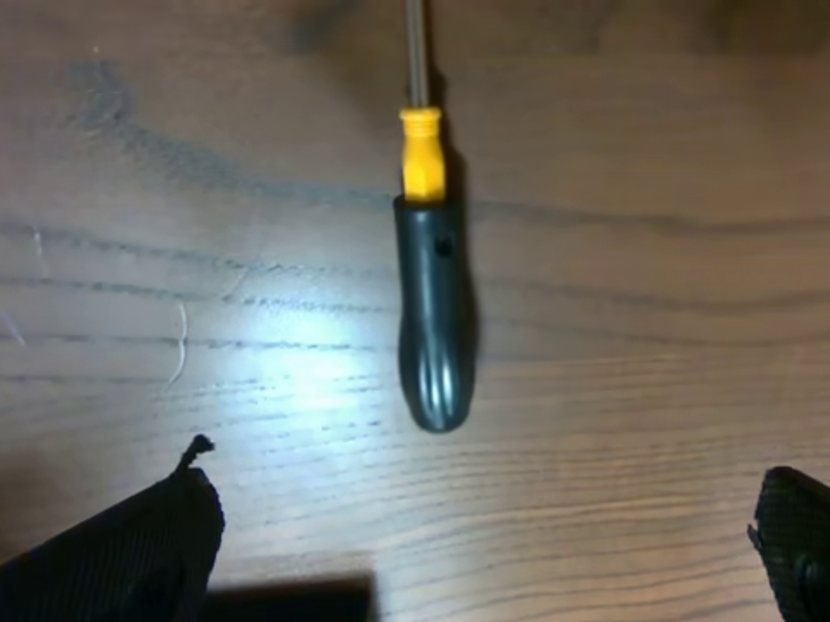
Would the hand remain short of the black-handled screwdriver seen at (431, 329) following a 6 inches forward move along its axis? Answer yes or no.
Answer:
No.
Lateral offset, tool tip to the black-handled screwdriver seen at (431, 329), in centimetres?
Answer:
Around 1.5 centimetres to the left.
